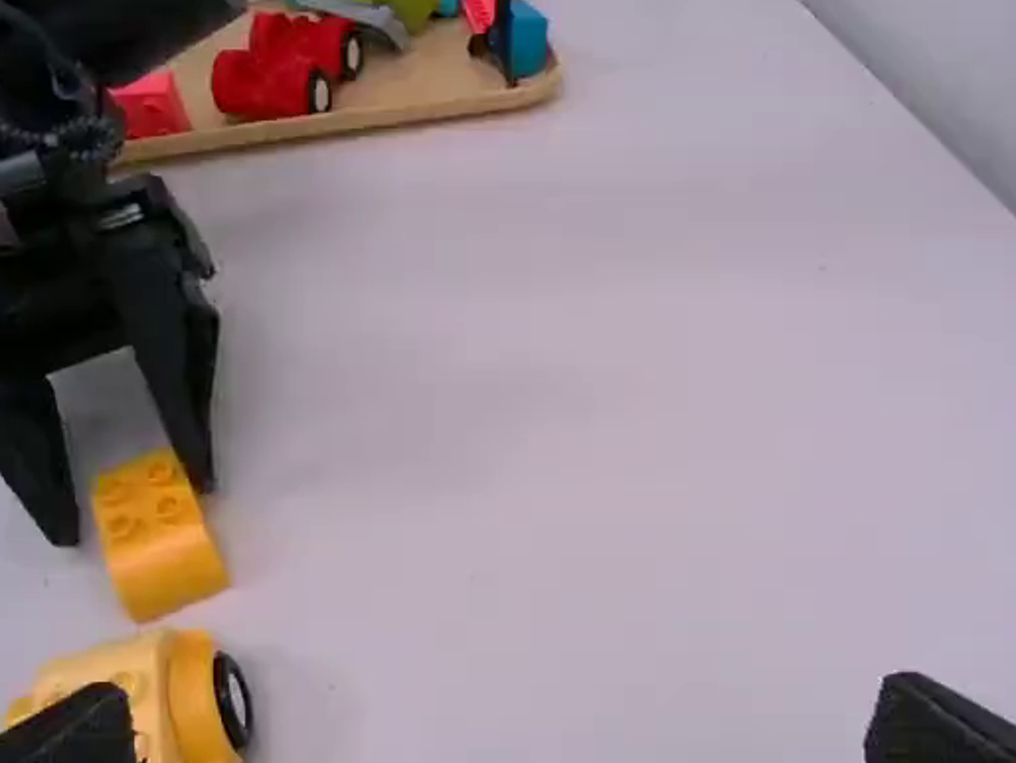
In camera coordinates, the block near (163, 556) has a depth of 24.8 centimeters.
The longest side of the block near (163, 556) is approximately 5.4 centimeters.
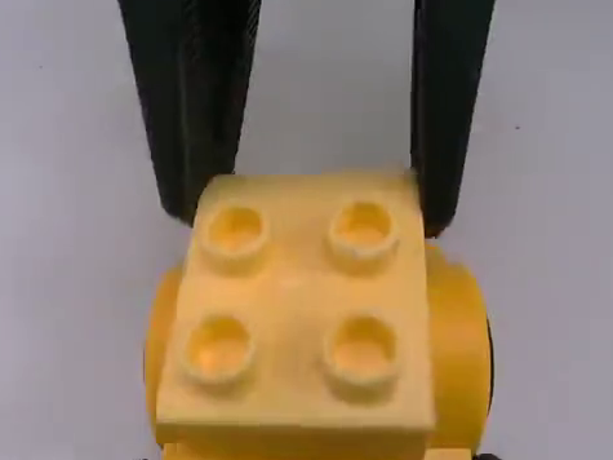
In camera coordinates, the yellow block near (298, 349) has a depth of 6.8 centimeters.
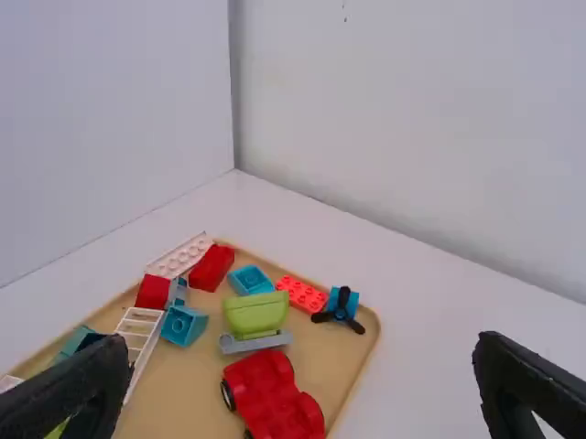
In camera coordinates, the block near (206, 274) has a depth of 42.2 centimeters.
